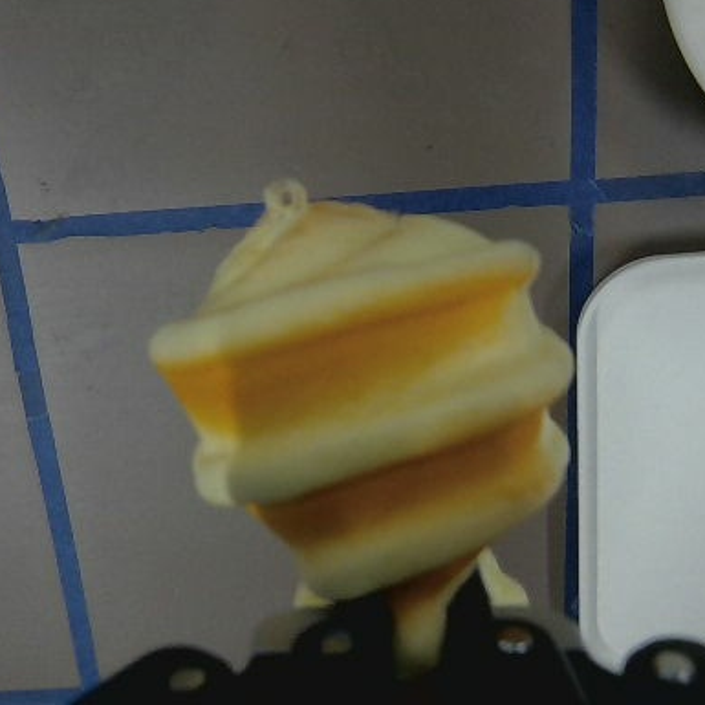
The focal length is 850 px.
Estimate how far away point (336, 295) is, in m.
0.112
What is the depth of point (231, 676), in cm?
10.8
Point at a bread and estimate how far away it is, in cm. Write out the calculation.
Pixel: (370, 392)
Endpoints: (159, 372), (561, 479)
Span in the image = sqrt((561 - 159)**2 + (479 - 372)**2) = 416 px
Physical span ~ 5.8 cm
Depth = focal length * physical span / span in the image = 850 * 5.8 / 416 = 11.9 cm
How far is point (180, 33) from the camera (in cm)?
32.6
